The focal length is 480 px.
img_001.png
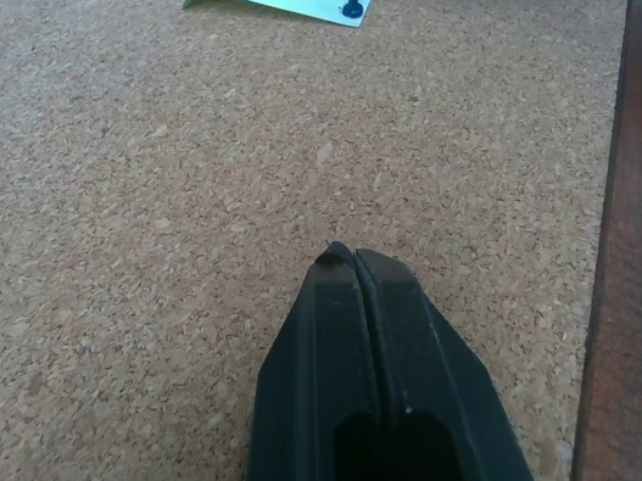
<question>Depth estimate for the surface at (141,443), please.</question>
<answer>8.5 cm.</answer>
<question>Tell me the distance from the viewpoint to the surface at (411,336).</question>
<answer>7.2 cm.</answer>
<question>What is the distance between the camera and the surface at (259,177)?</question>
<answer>12.3 cm.</answer>
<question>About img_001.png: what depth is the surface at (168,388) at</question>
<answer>9.1 cm.</answer>
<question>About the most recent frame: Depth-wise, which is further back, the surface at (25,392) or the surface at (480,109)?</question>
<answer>The surface at (480,109).</answer>
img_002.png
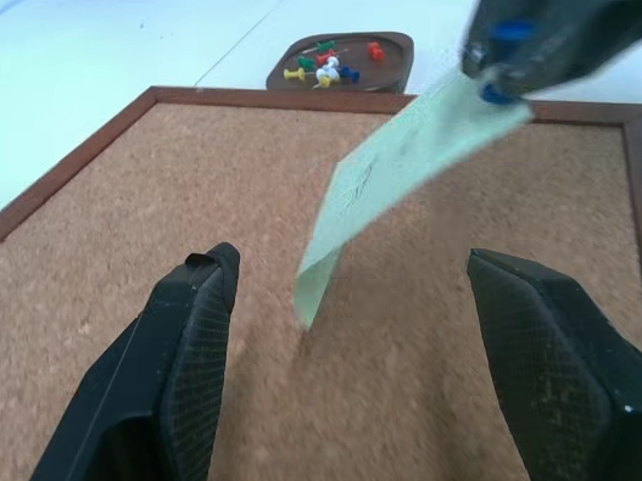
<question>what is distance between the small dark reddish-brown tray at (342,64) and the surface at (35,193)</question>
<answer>19.6 cm.</answer>
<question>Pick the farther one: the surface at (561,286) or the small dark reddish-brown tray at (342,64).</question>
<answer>The small dark reddish-brown tray at (342,64).</answer>
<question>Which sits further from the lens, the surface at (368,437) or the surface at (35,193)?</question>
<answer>The surface at (35,193).</answer>
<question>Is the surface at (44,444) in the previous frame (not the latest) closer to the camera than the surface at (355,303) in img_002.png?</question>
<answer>Yes.</answer>
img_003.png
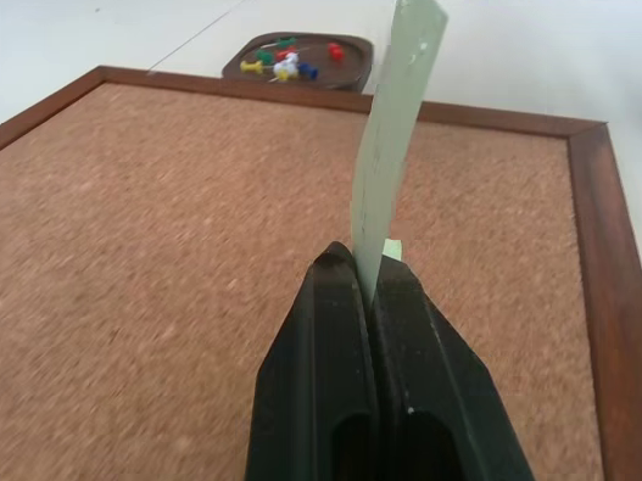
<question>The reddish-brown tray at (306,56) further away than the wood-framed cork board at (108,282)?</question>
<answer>Yes.</answer>
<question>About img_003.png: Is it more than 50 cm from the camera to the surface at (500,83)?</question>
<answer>No.</answer>
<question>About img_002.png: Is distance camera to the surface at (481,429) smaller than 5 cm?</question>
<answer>No.</answer>
